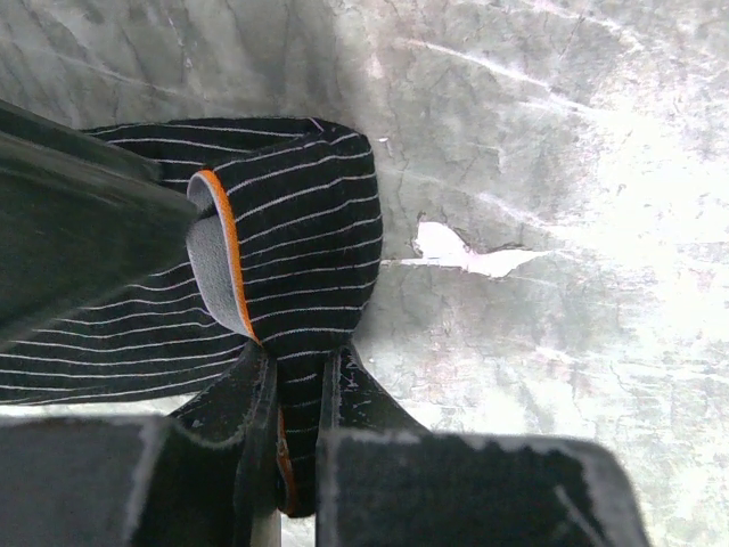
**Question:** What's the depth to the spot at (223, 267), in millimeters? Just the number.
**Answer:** 112

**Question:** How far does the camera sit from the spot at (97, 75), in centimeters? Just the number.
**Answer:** 12.7

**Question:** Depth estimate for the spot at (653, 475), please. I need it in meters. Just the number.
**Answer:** 0.161

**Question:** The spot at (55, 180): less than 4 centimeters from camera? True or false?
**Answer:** False

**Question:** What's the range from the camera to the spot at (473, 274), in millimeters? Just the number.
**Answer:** 138

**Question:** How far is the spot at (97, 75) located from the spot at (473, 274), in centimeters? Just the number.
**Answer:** 11.5

